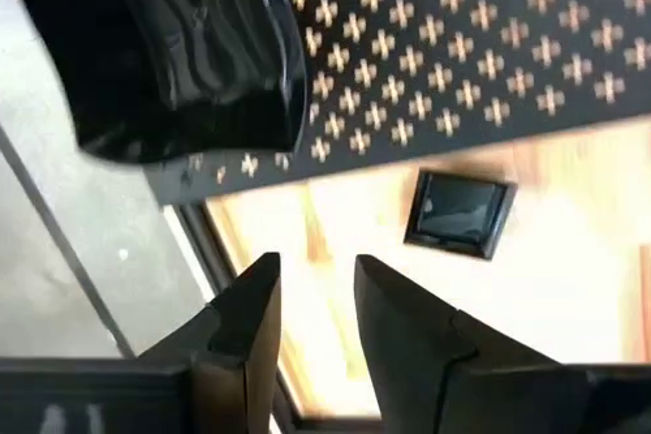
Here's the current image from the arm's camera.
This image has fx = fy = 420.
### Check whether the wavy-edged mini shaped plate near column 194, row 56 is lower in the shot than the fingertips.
No.

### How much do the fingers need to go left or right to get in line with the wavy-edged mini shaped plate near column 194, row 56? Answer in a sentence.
The lateral offset of the wavy-edged mini shaped plate from the gripper fingertips is 4.7 cm to the left.

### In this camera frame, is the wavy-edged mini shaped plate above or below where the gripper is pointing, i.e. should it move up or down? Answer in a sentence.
In the camera picture, the jaws need to travel toward the wavy-edged mini shaped plate by going up.

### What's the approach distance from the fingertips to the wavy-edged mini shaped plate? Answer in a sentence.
Only counting the approach direction, the wavy-edged mini shaped plate is forward of the fingertip plane by 8.2 cm.

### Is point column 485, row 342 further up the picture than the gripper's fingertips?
No.

